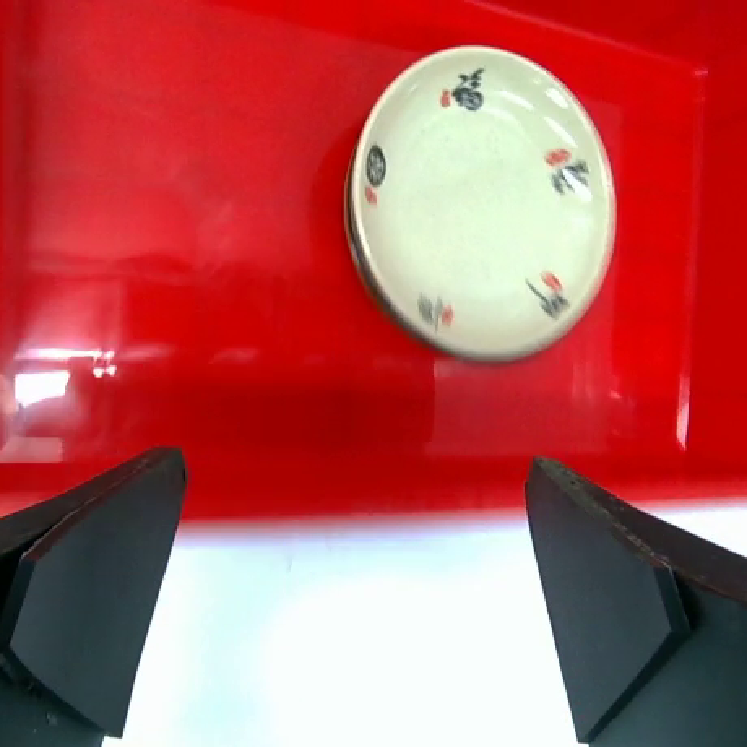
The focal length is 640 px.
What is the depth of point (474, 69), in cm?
31.3
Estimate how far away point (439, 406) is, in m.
0.354
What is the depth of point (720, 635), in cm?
6.5
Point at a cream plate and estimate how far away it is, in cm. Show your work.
Location: (483, 194)
Opposite edges: (481, 47), (481, 358)
Apparent size = 358 - 47 = 311 px
True size ~ 15.2 cm
Depth = focal length * true size / apparent size = 640 * 15.2 / 311 = 31.3 cm
